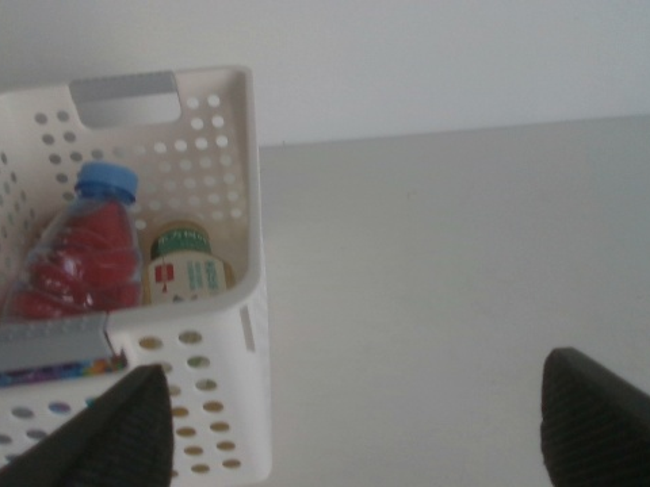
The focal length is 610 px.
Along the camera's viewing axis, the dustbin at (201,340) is 24.0 centimeters out.
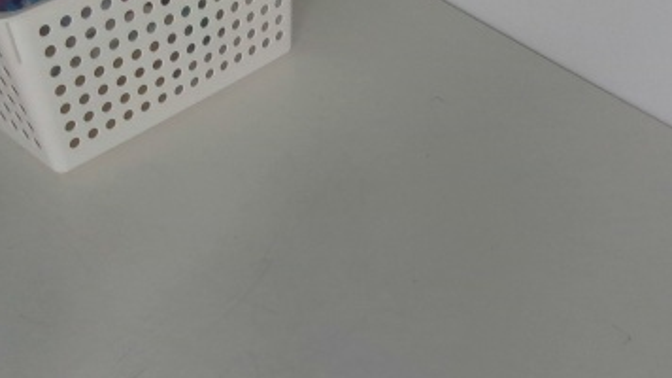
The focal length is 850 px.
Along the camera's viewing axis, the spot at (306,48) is 78.1 centimeters out.
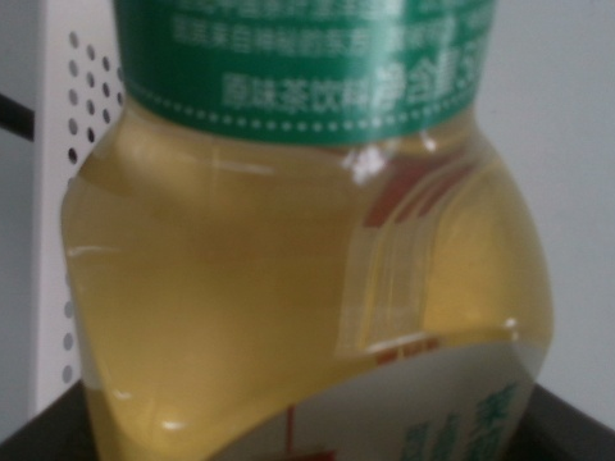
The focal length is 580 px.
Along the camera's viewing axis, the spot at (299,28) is 28.3 centimeters out.
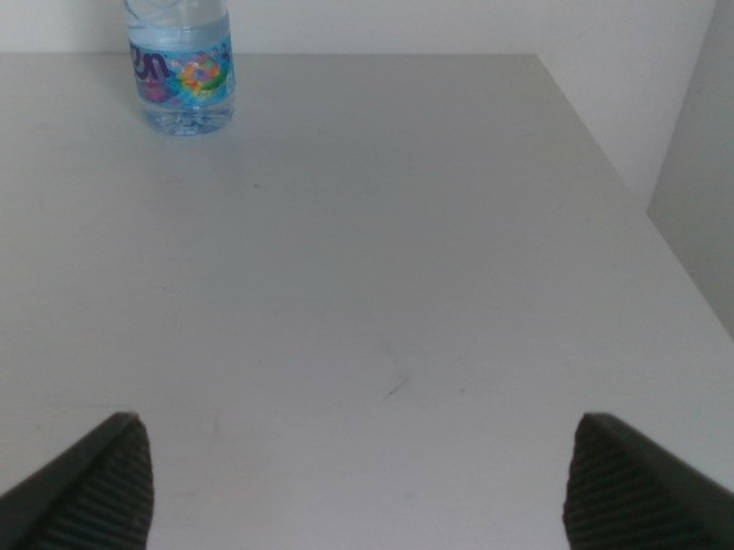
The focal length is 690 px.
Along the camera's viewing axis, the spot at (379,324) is 33.1 centimeters out.
